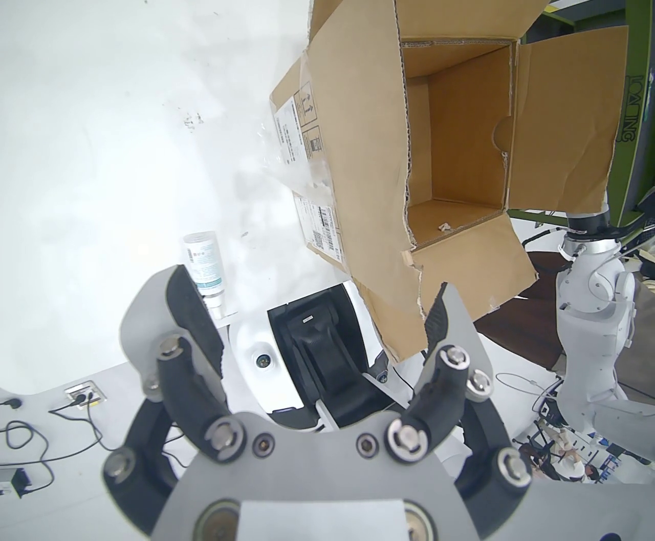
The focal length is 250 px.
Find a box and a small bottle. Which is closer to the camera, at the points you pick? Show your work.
Box: at (440, 124), depth ≈ 43.5 cm
Small bottle: at (203, 262), depth ≈ 35.0 cm
Comparison: 35.0 < 43.5
Closer to the camera: small bottle
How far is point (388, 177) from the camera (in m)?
0.166
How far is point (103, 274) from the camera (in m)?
0.335
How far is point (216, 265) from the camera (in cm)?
36.8
